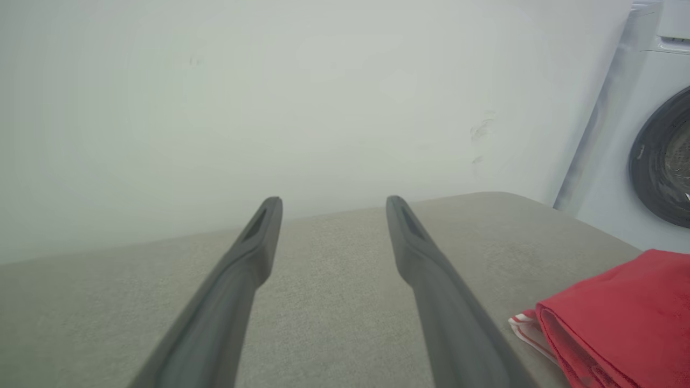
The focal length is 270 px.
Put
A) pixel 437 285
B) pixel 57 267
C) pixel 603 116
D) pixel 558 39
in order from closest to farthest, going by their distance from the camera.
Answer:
pixel 437 285, pixel 57 267, pixel 558 39, pixel 603 116

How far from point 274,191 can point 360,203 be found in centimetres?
23.3

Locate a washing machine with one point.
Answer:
(662,161)

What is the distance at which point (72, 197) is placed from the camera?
19.05 inches

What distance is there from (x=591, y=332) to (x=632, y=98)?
98.0 centimetres

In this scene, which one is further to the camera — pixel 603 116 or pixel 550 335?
pixel 603 116

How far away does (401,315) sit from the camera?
27.4 centimetres

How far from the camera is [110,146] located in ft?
1.559

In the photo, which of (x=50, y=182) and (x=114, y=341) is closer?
(x=114, y=341)

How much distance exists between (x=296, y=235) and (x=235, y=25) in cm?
39.2

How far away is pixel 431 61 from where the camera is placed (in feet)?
2.086

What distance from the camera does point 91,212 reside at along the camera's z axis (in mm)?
504

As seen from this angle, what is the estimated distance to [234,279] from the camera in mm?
69

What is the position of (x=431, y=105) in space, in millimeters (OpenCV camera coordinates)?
(230, -201, 683)

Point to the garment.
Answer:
(620, 318)

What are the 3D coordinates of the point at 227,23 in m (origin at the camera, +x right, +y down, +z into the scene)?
(-0.206, -0.285, 0.467)

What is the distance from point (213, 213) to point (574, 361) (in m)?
0.620

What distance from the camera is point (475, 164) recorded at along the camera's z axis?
2.683ft

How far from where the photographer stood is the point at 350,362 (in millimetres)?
227
